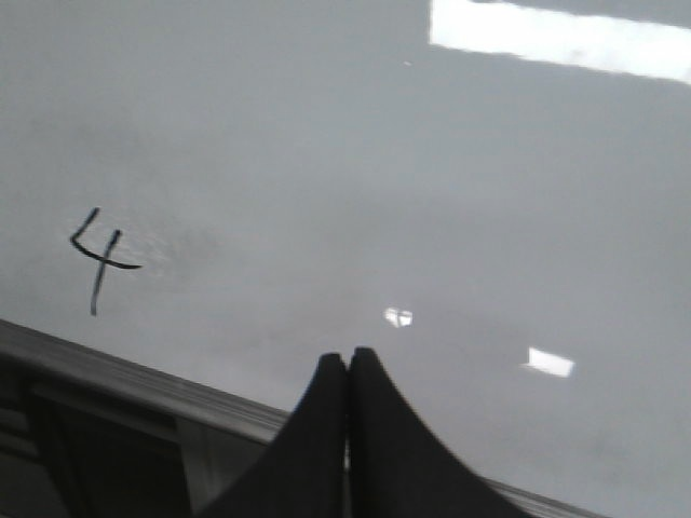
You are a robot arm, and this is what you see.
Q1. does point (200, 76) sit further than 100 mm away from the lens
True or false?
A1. True

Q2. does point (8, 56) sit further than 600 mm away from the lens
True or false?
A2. False

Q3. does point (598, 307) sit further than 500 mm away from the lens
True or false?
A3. False

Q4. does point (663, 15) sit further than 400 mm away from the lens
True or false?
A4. False

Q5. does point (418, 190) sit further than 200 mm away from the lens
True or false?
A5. True

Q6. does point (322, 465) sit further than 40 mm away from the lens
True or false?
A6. True

